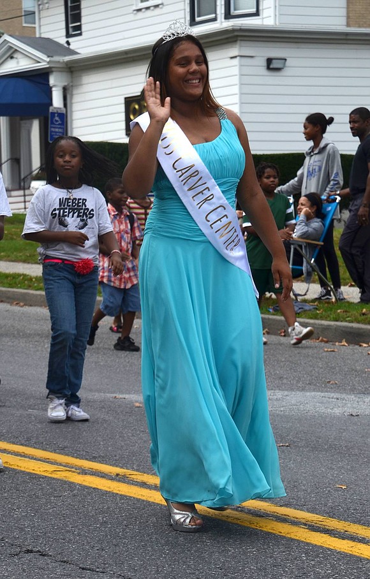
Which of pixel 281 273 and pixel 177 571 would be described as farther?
pixel 281 273

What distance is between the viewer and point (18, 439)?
6270mm

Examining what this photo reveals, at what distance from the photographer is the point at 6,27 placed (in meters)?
45.0

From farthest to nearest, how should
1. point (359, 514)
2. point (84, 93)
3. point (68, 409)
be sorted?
point (84, 93)
point (68, 409)
point (359, 514)

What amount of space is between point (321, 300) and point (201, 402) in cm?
872

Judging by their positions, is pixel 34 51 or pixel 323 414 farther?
pixel 34 51

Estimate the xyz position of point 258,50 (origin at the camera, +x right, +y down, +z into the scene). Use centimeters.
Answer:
(172, -558, 2380)

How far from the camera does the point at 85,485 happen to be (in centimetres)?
508

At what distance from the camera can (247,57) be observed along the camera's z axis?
77.9ft

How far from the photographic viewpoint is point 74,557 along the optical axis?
397 centimetres

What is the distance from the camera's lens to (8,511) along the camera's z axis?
182 inches

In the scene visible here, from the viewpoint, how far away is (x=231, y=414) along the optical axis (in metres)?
4.31

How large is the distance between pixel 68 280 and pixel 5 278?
30.6 ft

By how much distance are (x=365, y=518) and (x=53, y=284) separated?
116 inches

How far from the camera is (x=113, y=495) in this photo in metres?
4.90

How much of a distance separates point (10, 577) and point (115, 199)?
6.99 m

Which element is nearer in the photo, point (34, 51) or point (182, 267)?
point (182, 267)

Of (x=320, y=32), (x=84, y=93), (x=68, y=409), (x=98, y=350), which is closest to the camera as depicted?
(x=68, y=409)

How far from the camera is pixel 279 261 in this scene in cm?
462

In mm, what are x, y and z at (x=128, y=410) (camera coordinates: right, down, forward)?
(-402, 861, 7285)

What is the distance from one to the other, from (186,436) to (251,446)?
33cm

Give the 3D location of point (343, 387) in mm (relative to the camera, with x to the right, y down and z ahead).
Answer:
(1296, 801, 8359)

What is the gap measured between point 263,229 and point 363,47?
68.9 feet
